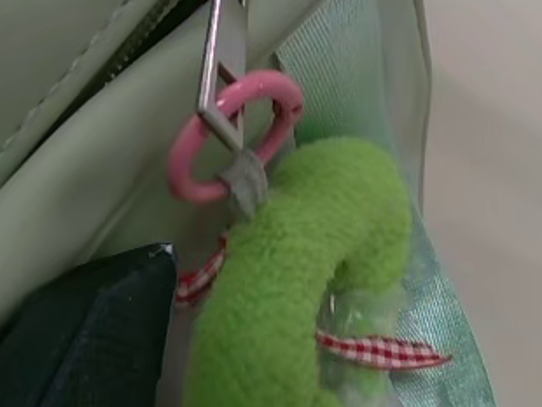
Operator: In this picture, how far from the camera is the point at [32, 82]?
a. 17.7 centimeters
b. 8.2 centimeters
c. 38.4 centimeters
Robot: b.
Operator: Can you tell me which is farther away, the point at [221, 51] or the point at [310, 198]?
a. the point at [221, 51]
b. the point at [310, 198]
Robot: b.
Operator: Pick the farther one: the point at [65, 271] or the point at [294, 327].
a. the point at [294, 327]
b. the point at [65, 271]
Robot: a.
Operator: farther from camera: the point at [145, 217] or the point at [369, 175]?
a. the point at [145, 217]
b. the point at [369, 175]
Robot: b.
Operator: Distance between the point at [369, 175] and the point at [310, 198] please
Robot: 1.7 centimeters
